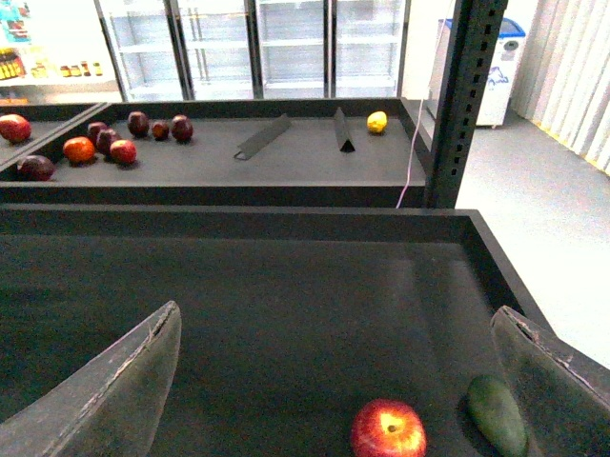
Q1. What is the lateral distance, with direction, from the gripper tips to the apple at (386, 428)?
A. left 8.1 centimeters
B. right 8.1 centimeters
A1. B

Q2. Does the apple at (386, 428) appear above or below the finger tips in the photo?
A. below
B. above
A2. A

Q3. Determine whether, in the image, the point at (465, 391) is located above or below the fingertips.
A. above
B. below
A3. B

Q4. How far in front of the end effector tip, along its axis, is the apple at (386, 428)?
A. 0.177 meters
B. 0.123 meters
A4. A

